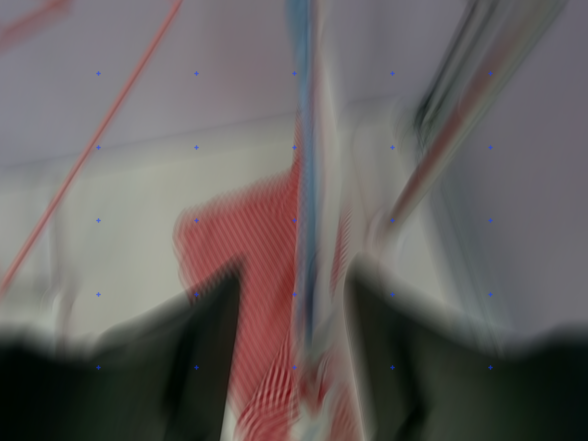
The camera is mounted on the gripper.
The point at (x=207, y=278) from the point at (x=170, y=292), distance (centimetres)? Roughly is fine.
6
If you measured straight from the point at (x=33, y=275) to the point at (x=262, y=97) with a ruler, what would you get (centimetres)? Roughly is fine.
45
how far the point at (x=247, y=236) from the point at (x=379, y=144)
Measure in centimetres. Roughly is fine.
27
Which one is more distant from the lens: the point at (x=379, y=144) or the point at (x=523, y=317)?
point at (x=379, y=144)
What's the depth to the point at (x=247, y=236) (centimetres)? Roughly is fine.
56
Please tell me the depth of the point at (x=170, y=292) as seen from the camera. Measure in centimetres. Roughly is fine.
55
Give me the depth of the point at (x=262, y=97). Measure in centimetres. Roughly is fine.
54
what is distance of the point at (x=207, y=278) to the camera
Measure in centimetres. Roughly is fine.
55
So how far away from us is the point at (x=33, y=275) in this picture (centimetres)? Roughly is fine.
56
